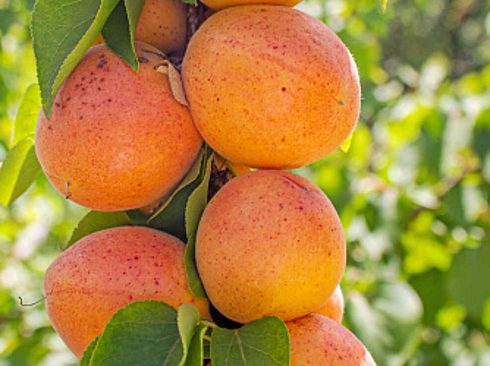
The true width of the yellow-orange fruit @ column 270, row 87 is 46mm.
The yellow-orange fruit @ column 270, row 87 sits 280mm from the camera.
